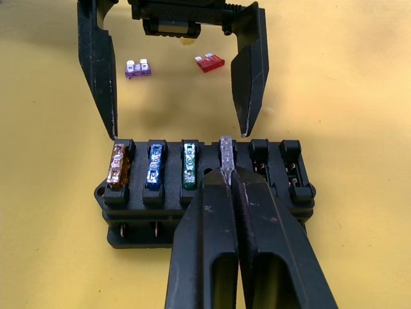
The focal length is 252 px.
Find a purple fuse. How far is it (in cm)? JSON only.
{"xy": [136, 68], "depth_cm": 17.8}
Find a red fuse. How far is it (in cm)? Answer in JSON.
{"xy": [210, 62], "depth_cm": 18.6}
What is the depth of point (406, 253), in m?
0.121
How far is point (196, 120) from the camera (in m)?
0.160
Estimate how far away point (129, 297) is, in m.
0.106
